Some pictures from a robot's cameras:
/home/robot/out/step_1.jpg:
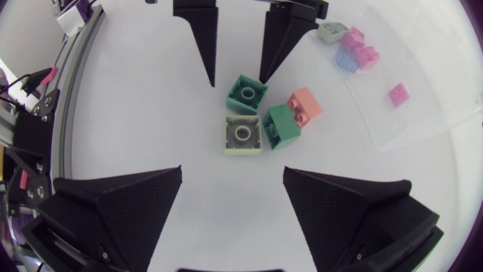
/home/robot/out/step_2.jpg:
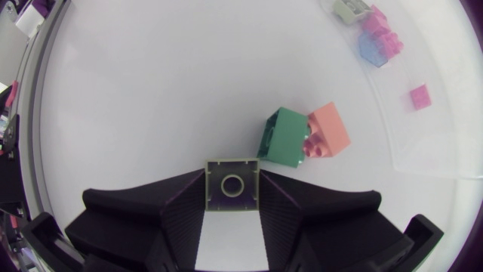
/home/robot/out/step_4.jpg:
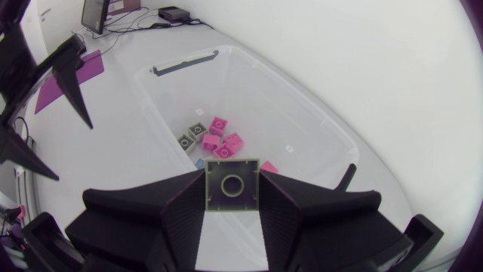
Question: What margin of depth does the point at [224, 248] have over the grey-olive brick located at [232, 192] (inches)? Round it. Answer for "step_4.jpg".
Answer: 6

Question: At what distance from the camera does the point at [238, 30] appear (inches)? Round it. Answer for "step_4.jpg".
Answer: 27

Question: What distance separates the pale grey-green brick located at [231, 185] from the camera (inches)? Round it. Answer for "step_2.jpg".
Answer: 4

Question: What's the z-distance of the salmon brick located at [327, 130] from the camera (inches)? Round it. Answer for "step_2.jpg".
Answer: 4

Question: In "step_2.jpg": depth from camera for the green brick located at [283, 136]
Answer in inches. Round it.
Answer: 4

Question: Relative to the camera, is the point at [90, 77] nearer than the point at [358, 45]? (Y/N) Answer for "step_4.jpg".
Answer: N

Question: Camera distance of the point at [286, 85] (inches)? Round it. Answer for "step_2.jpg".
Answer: 5

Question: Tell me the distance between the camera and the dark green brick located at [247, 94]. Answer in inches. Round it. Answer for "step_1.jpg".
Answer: 7

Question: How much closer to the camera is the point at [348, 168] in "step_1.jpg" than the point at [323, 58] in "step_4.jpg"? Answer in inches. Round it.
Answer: 12

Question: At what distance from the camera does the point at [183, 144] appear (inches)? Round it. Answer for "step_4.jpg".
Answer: 13

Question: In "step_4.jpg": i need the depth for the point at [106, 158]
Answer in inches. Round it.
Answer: 11

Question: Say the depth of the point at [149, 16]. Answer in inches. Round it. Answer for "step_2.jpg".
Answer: 5

